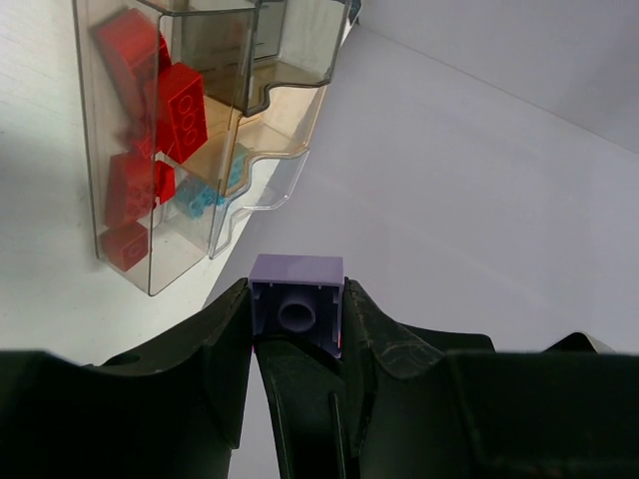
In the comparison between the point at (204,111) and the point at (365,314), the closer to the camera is the point at (365,314).
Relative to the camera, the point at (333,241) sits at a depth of 0.644m.
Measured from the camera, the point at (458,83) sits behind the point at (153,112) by 0.363m.
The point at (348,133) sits 0.639m from the camera.
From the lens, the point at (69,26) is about 0.213m away.
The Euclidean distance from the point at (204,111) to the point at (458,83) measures 0.473m.
